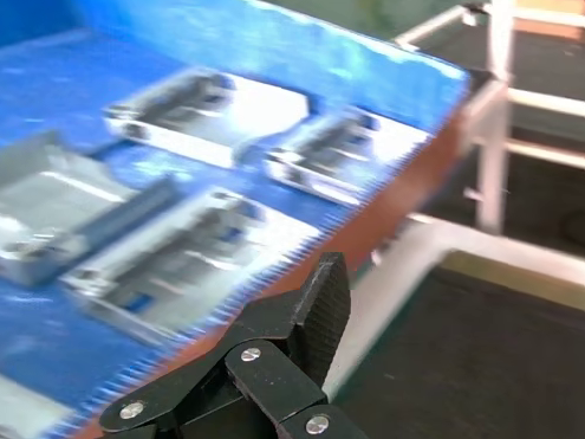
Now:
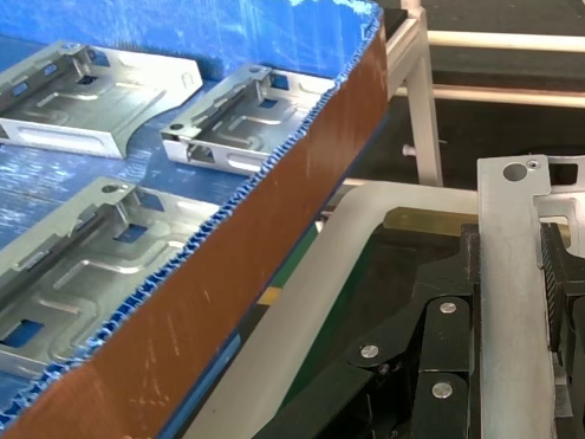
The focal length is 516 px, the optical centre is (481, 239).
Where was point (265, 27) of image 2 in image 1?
[366, 76]
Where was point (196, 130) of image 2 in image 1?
[298, 157]
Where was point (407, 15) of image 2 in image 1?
[492, 77]
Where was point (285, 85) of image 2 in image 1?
[374, 127]
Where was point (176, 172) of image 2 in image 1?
[271, 188]
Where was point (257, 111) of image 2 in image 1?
[345, 145]
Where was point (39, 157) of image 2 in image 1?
[168, 159]
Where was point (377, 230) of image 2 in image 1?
[434, 267]
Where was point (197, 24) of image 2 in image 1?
[311, 65]
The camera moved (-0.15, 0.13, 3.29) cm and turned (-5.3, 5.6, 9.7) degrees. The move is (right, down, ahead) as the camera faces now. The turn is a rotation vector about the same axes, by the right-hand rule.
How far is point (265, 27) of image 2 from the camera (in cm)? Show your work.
Match in image 1: (366, 76)
Lens distortion: small
Corrected for the turn = (366, 76) rotated by (5.3, -5.6, -9.7) degrees = (275, 44)
Disparity in y = 44 − 27 = 17 px
Pixels from centre = 44 − 239 = -195 px
Depth = (focal length × move down − pixels from centre × move ahead) / disparity = (516 × 0.13 − (-195) × 3.29) / 17 = (67.08 − (-641.55)) / 17 = 708.63 / 17 = 41.7 cm
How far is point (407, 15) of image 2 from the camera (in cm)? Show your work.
Match in image 1: (492, 77)
Lens distortion: small
Corrected for the turn = (492, 77) rotated by (5.3, -5.6, -9.7) degrees = (408, 27)
Disparity in y = 27 − 15 = 12 px
Pixels from centre = 27 − 239 = -212 px
Depth = (focal length × move down − pixels from centre × move ahead) / disparity = (516 × 0.13 − (-212) × 3.29) / 12 = (67.08 − (-697.48)) / 12 = 764.56 / 12 = 63.7 cm
